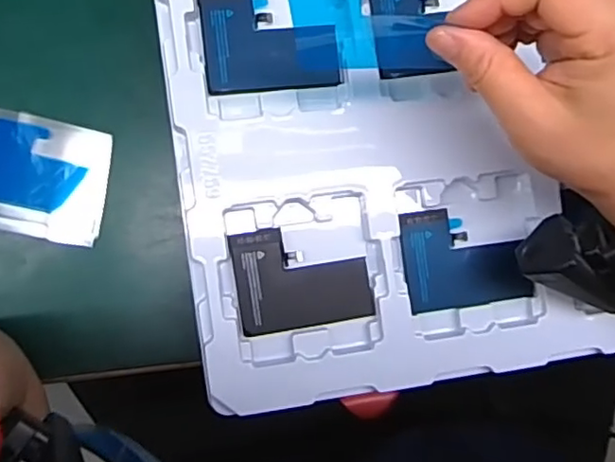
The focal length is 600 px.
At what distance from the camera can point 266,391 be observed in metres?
0.33

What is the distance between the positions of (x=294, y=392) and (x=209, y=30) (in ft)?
0.69

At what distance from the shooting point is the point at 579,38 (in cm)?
23.0

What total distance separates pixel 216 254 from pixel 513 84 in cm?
17.5

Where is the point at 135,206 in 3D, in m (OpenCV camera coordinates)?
(-0.119, -0.017, 0.413)

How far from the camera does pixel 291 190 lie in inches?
13.21

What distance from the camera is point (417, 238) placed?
35.0cm

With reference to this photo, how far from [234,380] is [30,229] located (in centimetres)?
19.6

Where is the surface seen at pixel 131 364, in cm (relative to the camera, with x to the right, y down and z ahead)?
(-12.2, 9.3, 41.7)

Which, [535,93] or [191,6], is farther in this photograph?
[191,6]

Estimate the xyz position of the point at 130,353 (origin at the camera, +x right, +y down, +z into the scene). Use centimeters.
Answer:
(-12.3, 8.5, 41.6)

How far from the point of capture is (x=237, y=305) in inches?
13.27

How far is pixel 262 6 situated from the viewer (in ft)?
1.13

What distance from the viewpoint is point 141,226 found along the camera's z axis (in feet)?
1.36

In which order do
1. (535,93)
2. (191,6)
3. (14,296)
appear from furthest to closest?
(14,296), (191,6), (535,93)

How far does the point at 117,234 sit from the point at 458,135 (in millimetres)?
233

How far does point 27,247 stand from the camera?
0.39 m

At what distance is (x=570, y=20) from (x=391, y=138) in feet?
0.43

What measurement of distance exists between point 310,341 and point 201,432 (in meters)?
0.34

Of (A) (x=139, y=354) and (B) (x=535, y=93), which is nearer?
(B) (x=535, y=93)

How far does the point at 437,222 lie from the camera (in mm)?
352

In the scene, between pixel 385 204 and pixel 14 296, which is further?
pixel 14 296

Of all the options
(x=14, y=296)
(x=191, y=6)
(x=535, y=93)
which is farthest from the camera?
(x=14, y=296)
